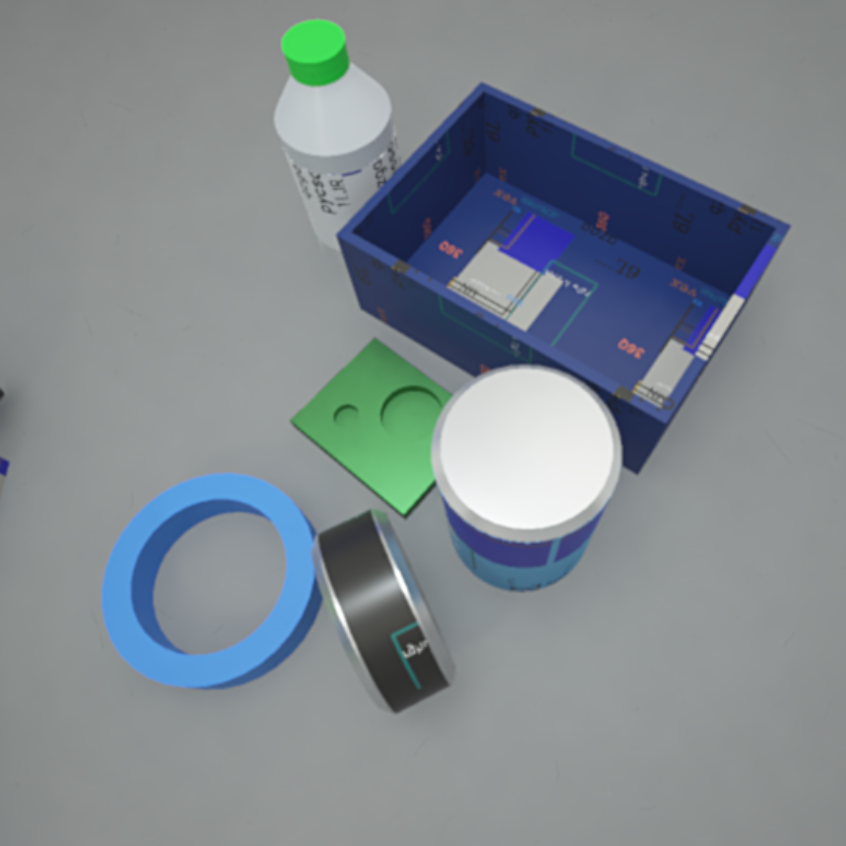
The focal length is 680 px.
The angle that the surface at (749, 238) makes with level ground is 90 degrees.
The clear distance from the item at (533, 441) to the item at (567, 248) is 2.1 centimeters.
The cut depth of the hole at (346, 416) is 0.5 centimeters.
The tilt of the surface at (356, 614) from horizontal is 10 degrees.
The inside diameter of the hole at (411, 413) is 3.5 centimeters.
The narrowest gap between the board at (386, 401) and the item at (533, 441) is 1.1 centimeters.
